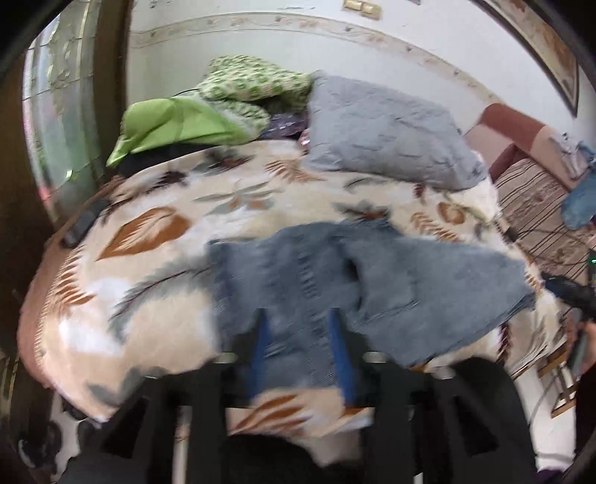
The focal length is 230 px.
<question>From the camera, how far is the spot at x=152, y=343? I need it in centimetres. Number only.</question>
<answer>19.7</answer>
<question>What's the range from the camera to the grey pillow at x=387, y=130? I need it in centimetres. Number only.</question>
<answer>57.0</answer>
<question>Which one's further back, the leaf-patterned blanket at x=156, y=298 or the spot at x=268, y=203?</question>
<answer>spot at x=268, y=203</answer>
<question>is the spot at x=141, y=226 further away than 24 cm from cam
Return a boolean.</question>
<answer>true</answer>
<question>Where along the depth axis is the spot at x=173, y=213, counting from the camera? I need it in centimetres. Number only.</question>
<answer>34.8</answer>
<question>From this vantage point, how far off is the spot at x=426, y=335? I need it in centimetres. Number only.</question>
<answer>22.7</answer>
